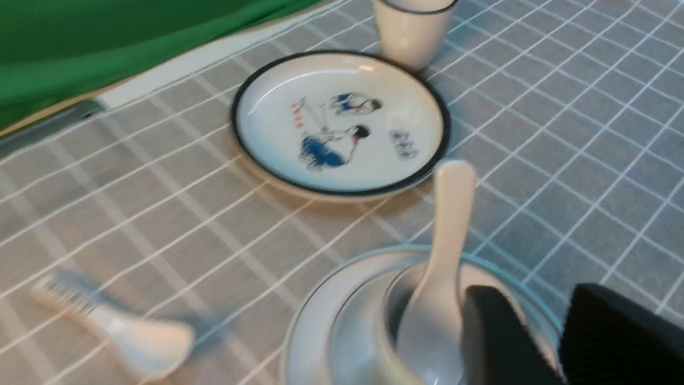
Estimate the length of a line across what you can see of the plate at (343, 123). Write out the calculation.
Real size ≈ 18.9 cm
Edge pixels: (232, 125), (450, 125)
Size in pixels = 450 − 232 = 218 px
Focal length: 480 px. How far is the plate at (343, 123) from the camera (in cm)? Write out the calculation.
Distance = focal length × real size / size in pixels = 480 × 18.9 / 218 = 41.6 cm
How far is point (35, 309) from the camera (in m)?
0.320
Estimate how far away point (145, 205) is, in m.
0.378
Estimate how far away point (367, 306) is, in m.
0.283
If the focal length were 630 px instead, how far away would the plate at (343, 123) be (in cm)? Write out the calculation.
Distance = focal length × real size / size in pixels = 630 × 18.9 / 218 = 54.6 cm
